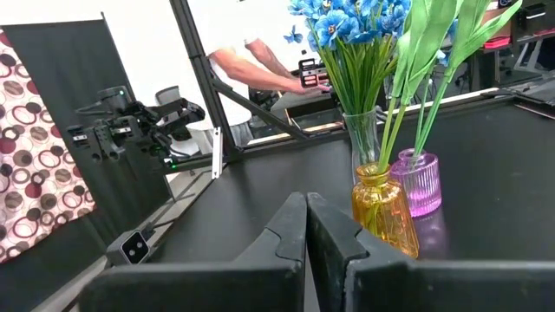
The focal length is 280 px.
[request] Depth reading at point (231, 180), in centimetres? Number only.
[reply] 68.1
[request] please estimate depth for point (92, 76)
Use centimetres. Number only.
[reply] 216.5
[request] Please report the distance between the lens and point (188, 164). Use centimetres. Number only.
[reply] 87.2
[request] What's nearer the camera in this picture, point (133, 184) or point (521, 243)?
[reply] point (521, 243)
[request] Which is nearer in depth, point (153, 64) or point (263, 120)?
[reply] point (263, 120)
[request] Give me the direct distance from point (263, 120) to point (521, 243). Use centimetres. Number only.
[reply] 62.2
